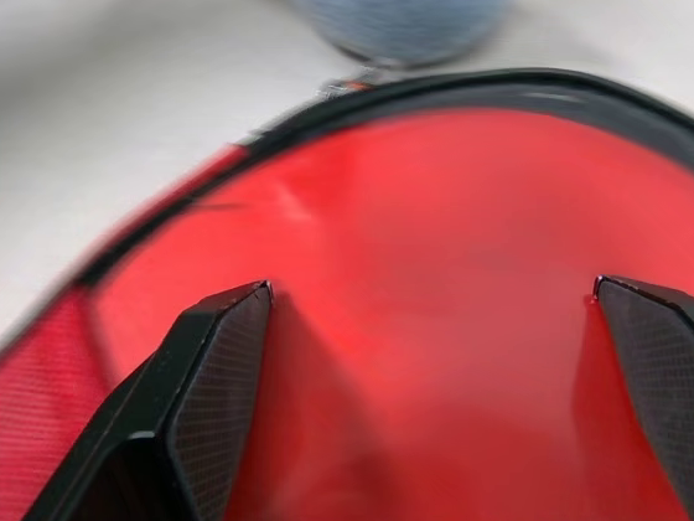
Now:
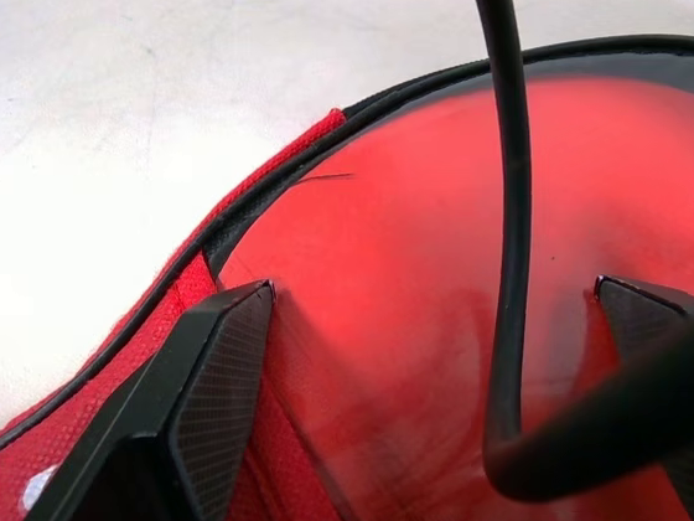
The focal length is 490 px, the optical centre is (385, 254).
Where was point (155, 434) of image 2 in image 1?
on the gripper
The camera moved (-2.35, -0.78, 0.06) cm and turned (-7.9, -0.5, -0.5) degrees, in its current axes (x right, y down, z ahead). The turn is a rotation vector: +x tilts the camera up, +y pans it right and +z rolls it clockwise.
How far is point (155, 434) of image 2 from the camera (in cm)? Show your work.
Same point in image 1: it moves with the camera, so can't triangulate
Estimated depth ~ 5.7 cm
